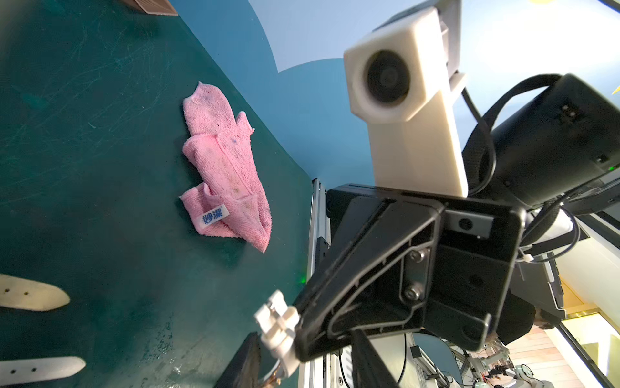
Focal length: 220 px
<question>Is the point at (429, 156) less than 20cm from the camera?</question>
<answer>yes</answer>
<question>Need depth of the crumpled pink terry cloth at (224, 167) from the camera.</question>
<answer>The range from the camera to the crumpled pink terry cloth at (224, 167) is 27.9cm.</answer>
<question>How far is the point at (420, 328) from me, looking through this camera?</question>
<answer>Along the camera's viewing axis, the point at (420, 328) is 12.3cm out.</answer>
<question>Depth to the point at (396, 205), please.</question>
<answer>The point at (396, 205) sits 11.3cm from the camera.</answer>
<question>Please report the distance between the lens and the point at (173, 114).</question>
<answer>The distance from the camera to the point at (173, 114) is 27.1cm.</answer>
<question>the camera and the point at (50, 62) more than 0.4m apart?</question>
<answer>no</answer>
